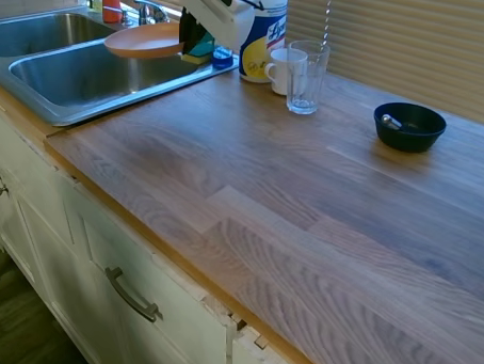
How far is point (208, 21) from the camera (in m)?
0.69
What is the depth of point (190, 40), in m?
0.75
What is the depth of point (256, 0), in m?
0.64
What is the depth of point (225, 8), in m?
0.64
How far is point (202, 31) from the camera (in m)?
0.74
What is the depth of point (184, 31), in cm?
75.4
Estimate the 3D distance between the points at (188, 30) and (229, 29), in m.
0.11
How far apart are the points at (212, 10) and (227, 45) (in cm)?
6.0
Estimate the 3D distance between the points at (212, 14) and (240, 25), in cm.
5.9
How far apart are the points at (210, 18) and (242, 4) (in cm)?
8.2
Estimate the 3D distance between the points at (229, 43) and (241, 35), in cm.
2.3
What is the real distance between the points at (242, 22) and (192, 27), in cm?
12.5
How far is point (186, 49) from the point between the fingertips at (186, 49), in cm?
2.0
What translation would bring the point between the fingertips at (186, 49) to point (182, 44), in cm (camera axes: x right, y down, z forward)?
-0.4, -0.5, -2.0
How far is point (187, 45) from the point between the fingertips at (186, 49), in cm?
2.7
